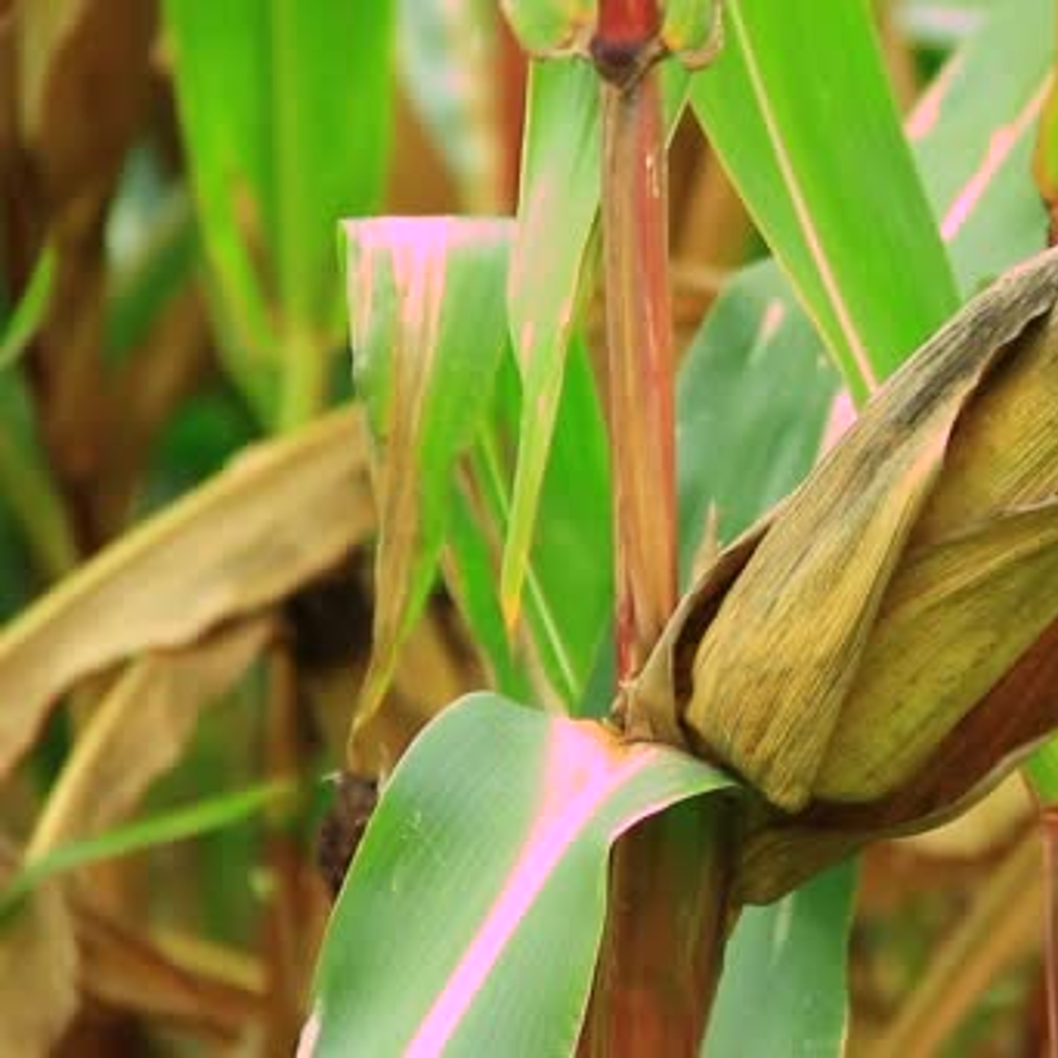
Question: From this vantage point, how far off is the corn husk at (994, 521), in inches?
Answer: It's roughly 33.4 inches from the lens.

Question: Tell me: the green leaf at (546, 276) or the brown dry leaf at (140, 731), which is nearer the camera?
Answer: The green leaf is in front.

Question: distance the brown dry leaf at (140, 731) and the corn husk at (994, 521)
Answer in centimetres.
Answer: I get 55.2 centimetres.

